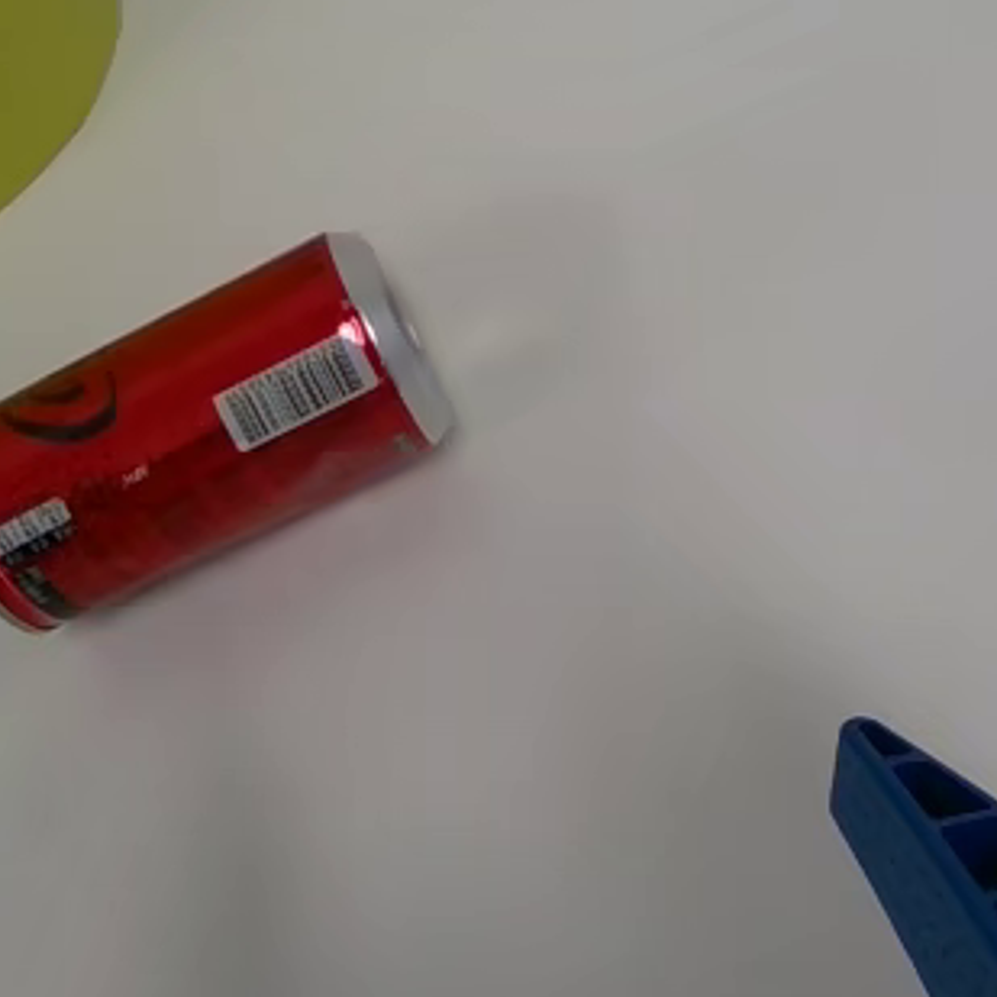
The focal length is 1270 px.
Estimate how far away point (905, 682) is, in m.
0.23
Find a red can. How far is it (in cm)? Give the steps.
Position in the image: (311, 375)
Edges: (133, 338), (234, 540)
Size in the image = sqrt((234 - 133)^2 + (540 - 338)^2) = 226 px
True size ≈ 4.8 cm
Depth = focal length * true size / size in the image = 1270 * 4.8 / 226 = 27.0 cm
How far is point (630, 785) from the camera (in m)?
0.24
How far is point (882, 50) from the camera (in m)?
0.30
